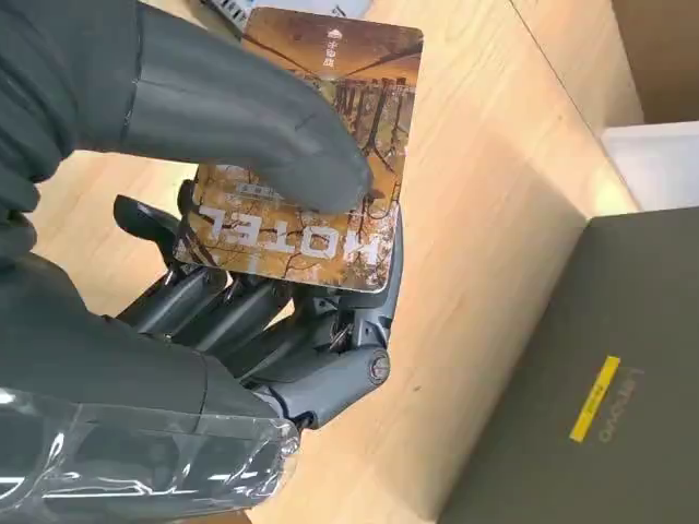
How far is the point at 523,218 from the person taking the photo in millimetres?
473

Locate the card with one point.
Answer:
(277, 236)

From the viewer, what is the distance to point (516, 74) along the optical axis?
1.400ft

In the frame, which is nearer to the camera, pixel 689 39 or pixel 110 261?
pixel 110 261

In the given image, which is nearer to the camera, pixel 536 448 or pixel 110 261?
pixel 110 261

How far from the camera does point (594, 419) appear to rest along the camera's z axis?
1.239ft

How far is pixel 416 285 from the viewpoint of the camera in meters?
0.399

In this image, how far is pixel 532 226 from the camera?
484mm

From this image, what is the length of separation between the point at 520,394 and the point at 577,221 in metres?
0.209

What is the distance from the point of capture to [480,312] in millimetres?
457

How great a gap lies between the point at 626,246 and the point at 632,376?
15.0cm

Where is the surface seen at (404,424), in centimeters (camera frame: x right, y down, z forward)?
(5.0, 14.6, 42.2)

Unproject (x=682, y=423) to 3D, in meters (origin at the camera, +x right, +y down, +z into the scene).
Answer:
(0.228, 0.111, 0.316)

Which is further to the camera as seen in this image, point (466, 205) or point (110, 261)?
point (466, 205)

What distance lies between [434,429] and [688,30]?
470mm

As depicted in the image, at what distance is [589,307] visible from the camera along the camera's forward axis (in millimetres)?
458

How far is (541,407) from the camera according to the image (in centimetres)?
43.7

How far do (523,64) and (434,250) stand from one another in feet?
0.639
